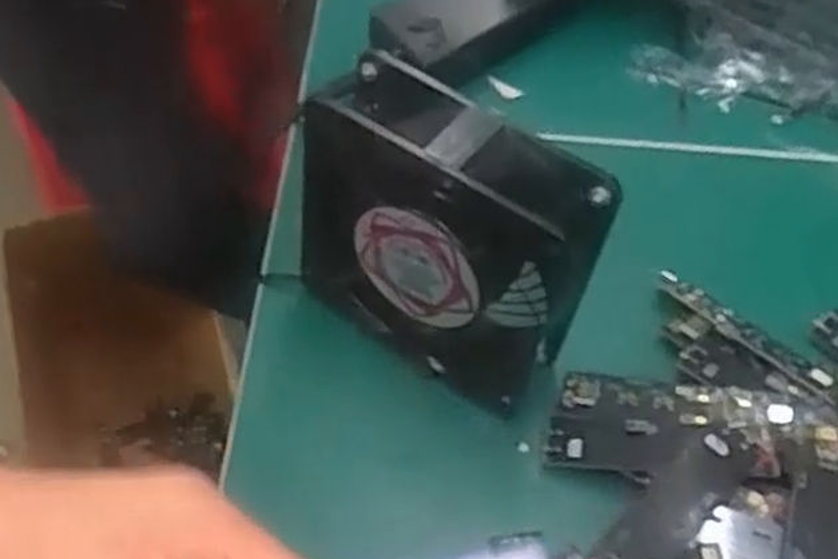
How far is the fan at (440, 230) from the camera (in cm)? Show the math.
Edge pixels: (300, 123), (590, 282)
Real size ≈ 13.8 cm
Size in the image = √((590 − 300)² + (282 − 123)²) = 331 px
Focal length ≈ 970 px
Distance from the camera = focal length × real size ÷ size in the image = 970 × 13.8 ÷ 331 = 40.4 cm
